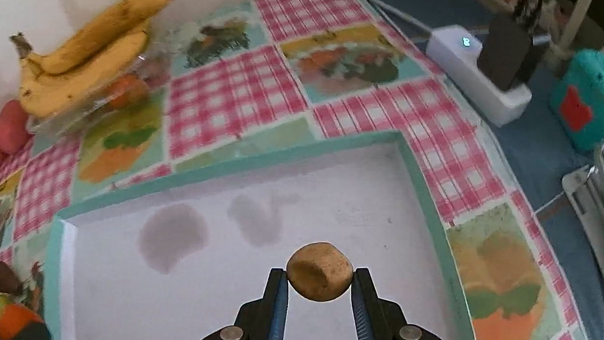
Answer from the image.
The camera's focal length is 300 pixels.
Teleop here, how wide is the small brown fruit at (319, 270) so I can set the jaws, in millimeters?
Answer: 25
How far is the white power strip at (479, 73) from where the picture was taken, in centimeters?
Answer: 22.5
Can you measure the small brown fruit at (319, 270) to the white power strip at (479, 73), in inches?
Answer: 9.2
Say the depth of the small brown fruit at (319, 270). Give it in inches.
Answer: 4.4
